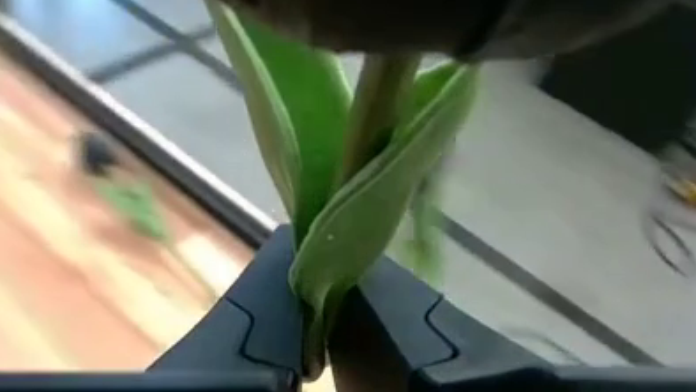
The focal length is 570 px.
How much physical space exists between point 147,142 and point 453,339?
0.55m

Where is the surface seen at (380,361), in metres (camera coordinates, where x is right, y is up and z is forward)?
(0.004, -0.020, 0.072)

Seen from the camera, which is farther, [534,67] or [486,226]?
[534,67]

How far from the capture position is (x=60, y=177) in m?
0.52

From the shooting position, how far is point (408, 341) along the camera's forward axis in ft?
0.22

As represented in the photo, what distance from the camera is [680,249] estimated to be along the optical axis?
2.09 meters

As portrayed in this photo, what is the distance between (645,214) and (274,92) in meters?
2.33

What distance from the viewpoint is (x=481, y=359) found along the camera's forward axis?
0.06 metres

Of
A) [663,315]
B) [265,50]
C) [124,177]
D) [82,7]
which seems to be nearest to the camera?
[265,50]

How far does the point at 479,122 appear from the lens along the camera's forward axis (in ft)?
7.50

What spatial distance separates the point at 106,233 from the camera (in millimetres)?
499

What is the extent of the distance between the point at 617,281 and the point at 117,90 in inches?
67.46

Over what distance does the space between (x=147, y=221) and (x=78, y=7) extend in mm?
1951

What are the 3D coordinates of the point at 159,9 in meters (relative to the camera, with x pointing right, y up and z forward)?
(-0.766, 0.761, 2.216)

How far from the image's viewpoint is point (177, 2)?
2.29 metres

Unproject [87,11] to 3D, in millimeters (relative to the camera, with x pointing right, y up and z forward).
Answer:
(-1020, 724, 2090)

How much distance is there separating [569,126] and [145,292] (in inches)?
88.72

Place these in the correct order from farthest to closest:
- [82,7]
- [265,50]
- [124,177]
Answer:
[82,7], [124,177], [265,50]

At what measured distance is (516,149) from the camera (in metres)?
2.23

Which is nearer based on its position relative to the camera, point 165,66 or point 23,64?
point 23,64

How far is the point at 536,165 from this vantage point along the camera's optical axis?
7.209 feet

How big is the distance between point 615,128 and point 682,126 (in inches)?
8.95

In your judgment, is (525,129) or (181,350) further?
(525,129)
